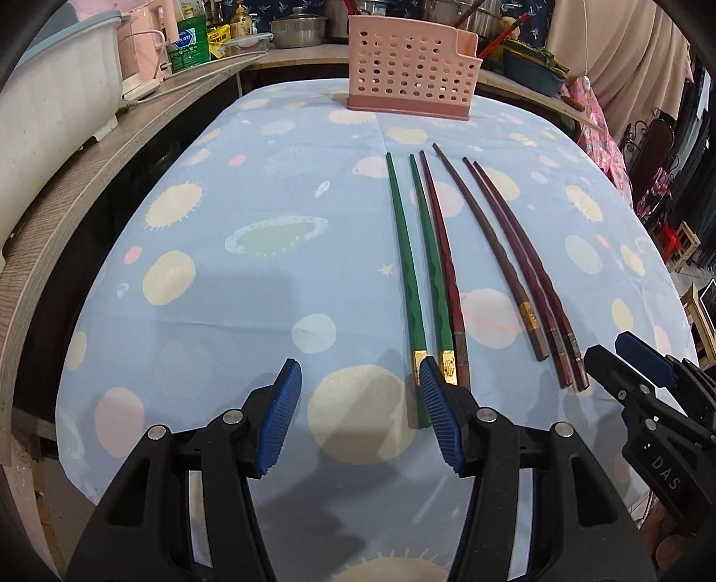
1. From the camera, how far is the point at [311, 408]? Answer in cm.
13 cm
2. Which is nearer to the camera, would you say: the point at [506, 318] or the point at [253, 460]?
The point at [253, 460]
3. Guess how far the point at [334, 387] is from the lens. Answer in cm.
13 cm
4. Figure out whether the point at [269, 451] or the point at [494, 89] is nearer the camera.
The point at [269, 451]
